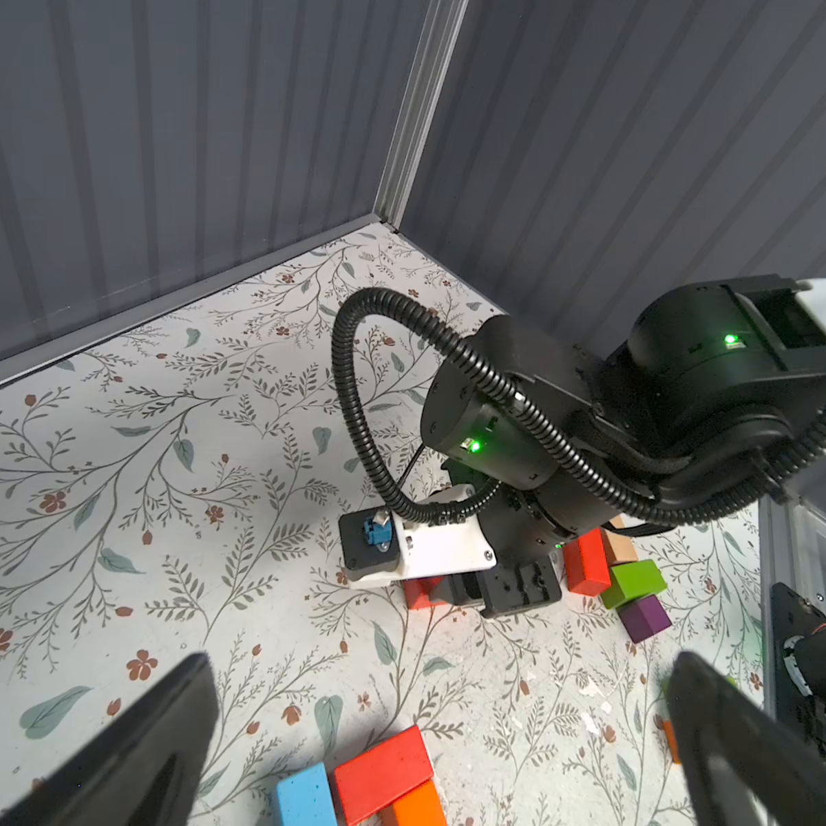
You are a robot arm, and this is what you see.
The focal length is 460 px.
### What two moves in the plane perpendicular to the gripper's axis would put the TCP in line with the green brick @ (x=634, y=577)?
7.5 in to the right, 9.9 in down.

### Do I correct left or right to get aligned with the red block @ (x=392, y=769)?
Left.

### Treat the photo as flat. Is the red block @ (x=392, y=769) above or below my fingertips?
Below.

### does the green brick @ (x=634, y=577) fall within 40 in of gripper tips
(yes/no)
Yes.

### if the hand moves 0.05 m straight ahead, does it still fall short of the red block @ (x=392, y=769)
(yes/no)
Yes.

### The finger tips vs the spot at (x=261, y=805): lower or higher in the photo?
Higher.

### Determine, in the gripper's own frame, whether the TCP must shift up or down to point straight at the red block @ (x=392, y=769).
Down.

